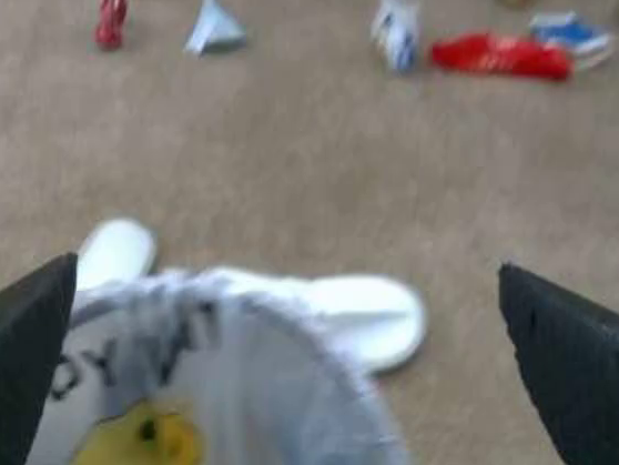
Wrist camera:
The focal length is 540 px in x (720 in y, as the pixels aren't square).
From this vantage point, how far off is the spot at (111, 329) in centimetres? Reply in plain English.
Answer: 31.5 cm from the camera.
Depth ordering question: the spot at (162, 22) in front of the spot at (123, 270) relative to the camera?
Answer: No.
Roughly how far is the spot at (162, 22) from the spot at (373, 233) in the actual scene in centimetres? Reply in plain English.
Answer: That's roughly 62.7 cm.
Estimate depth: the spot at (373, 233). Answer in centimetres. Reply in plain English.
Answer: Its depth is about 72.7 cm.
